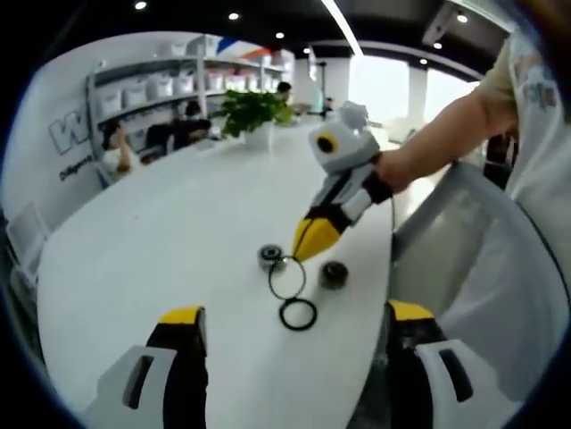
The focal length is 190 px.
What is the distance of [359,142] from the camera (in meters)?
0.192

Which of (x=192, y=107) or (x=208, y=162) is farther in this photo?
(x=192, y=107)

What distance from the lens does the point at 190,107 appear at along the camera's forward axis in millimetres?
1592

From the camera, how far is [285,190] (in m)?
0.482

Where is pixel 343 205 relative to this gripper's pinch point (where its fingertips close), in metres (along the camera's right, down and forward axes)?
(0.049, -0.073, 0.069)

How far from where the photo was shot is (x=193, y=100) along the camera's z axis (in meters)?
1.930

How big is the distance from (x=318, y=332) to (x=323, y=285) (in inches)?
2.68

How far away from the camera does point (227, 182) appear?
0.537m

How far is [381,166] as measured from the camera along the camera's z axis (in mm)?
220

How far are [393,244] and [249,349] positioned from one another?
0.308 metres

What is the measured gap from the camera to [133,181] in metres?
0.633

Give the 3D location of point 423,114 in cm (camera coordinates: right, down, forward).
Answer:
(352.0, -280.3, 358.2)

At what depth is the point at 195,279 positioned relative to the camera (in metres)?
0.254

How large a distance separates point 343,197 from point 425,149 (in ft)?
0.531

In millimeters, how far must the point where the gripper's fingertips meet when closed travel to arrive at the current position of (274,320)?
115

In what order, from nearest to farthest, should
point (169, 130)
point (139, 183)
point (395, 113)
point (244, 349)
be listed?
1. point (244, 349)
2. point (139, 183)
3. point (169, 130)
4. point (395, 113)

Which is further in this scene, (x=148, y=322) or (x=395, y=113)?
(x=395, y=113)

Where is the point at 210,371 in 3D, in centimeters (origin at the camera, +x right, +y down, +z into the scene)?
(-9.1, 16.8, 14.6)

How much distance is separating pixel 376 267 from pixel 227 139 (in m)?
1.166

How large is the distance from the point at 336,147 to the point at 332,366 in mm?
248

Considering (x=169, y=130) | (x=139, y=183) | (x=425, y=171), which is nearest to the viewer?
(x=425, y=171)

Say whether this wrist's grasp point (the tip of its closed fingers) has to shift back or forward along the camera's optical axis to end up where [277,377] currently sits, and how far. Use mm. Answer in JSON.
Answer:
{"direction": "forward", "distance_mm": 33}

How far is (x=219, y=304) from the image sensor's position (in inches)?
8.77

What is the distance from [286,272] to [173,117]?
2.879 m

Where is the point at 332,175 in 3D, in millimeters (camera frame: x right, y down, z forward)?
(55, -60, 248)

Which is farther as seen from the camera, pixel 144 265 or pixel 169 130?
pixel 169 130

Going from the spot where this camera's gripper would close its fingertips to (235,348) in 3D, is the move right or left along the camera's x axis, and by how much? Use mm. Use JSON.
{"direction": "left", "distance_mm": 68}
